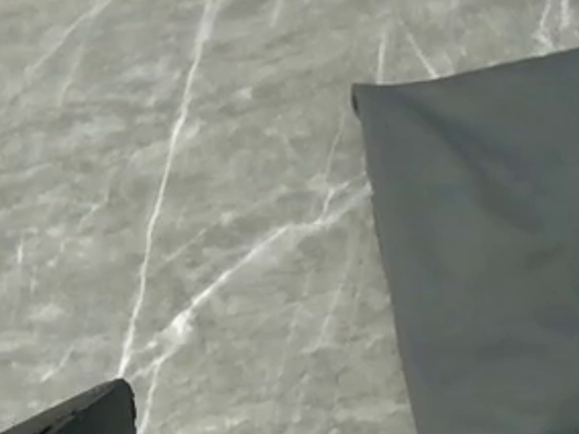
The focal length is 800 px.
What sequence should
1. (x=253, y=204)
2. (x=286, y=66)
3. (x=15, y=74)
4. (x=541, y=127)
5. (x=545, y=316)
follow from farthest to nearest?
1. (x=15, y=74)
2. (x=286, y=66)
3. (x=253, y=204)
4. (x=541, y=127)
5. (x=545, y=316)

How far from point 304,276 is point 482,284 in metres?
0.098

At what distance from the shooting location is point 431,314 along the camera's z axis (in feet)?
1.314

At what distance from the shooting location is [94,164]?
491 millimetres

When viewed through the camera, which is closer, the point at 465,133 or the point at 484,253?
the point at 484,253

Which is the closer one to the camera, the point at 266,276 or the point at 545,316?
the point at 545,316

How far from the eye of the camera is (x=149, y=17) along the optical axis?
525 mm

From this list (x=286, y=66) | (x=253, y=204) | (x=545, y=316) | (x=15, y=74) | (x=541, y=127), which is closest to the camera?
(x=545, y=316)

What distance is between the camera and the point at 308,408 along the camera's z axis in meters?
0.412

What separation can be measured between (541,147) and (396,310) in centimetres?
11.6

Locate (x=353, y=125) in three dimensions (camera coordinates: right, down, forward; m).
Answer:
(0.038, -0.052, 0.471)

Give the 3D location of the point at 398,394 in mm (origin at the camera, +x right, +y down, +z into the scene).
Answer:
(56, 92, 407)

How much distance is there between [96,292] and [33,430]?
346mm

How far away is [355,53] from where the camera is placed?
0.488 metres

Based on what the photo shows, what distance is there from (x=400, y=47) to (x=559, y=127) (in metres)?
0.112

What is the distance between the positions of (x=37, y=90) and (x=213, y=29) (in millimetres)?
113

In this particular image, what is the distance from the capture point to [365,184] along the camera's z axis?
0.455 meters

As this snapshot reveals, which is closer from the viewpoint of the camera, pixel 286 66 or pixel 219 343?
pixel 219 343

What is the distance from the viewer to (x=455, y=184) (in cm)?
41.9

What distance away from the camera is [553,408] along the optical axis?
37.4 cm

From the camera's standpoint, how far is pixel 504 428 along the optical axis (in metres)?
0.378

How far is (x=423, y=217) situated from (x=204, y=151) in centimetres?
13.9

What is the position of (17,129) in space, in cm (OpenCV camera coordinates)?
(-16.1, -5.1, 51.0)
